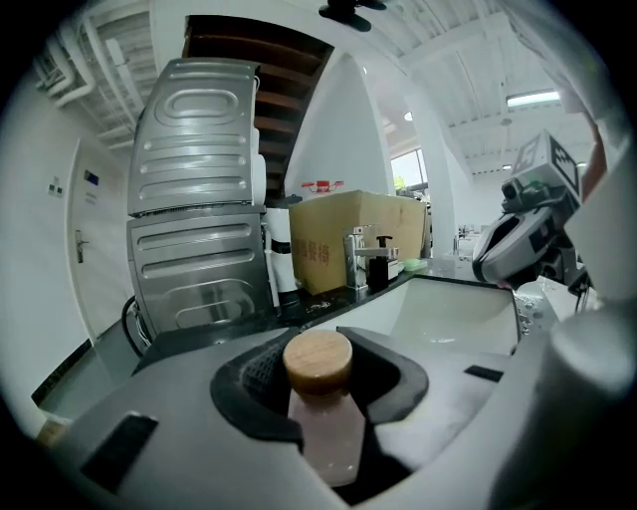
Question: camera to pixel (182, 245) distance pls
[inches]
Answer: 16 inches

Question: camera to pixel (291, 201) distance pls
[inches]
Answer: 49 inches

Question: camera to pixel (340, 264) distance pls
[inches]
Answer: 21 inches

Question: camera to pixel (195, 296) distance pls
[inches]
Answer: 17 inches

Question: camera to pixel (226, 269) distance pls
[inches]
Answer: 19 inches

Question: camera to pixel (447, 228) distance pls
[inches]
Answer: 48 inches

